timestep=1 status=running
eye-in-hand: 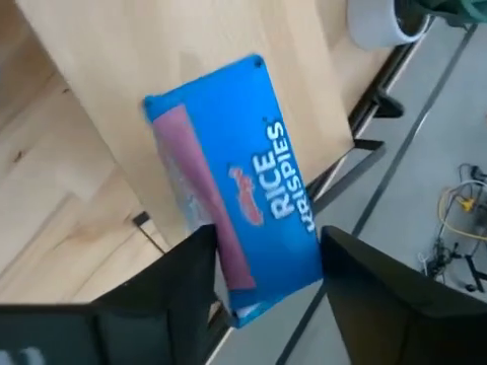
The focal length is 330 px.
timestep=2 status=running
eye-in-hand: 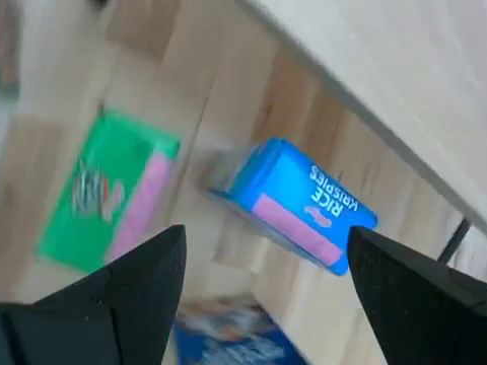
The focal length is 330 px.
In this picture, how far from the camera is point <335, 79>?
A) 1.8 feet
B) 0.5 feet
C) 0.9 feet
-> B) 0.5 feet
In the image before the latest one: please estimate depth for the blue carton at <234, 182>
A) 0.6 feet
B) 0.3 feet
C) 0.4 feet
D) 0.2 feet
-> B) 0.3 feet
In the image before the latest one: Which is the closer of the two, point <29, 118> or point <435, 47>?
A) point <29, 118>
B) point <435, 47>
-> A) point <29, 118>
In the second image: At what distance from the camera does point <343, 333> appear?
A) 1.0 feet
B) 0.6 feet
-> A) 1.0 feet
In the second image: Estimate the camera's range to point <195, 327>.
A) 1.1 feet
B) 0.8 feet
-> B) 0.8 feet
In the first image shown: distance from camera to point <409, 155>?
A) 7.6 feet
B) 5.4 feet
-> A) 7.6 feet
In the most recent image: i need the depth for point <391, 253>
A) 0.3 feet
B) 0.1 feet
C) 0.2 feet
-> A) 0.3 feet
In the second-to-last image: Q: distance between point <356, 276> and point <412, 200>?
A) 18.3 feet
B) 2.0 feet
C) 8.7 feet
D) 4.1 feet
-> C) 8.7 feet
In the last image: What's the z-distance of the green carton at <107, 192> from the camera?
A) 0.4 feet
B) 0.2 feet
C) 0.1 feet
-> A) 0.4 feet
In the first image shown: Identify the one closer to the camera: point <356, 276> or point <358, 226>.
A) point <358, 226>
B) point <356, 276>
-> B) point <356, 276>
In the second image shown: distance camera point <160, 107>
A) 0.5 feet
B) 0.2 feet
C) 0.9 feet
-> C) 0.9 feet
